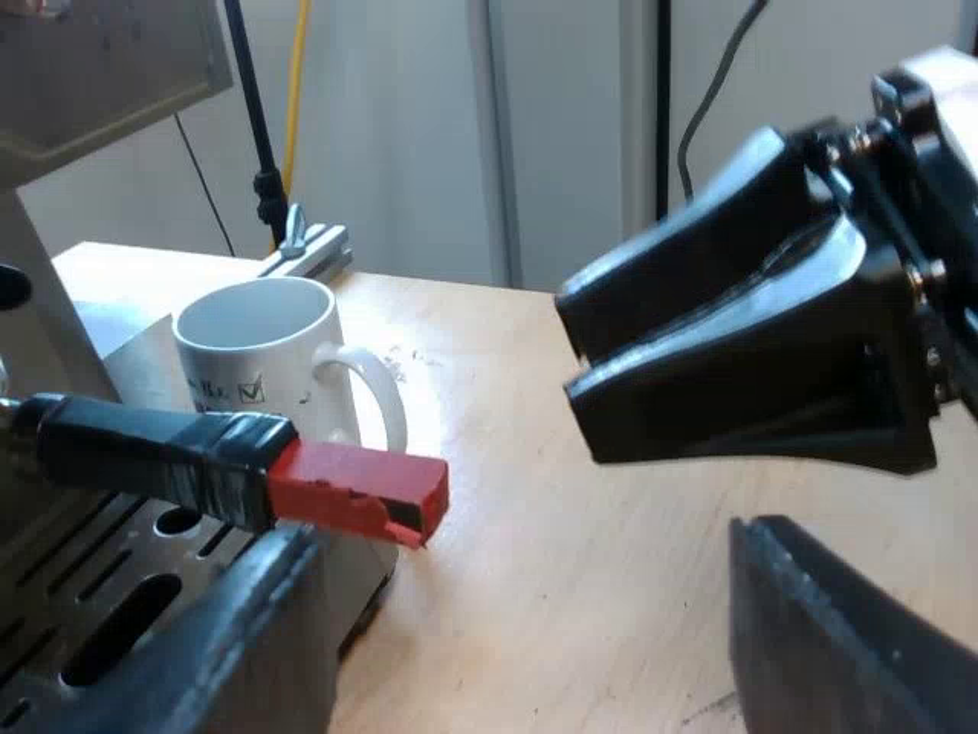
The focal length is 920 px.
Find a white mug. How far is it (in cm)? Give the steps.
Location: (300, 355)
Edges: (176, 340), (387, 370)
Apparent size = √((387 − 176)² + (370 − 340)²) = 213 px
Real size ≈ 9.9 cm
Distance = focal length × real size / apparent size = 920 × 9.9 / 213 = 42.8 cm
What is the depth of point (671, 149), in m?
1.237
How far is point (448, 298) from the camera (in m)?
0.671
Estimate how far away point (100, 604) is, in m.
0.345
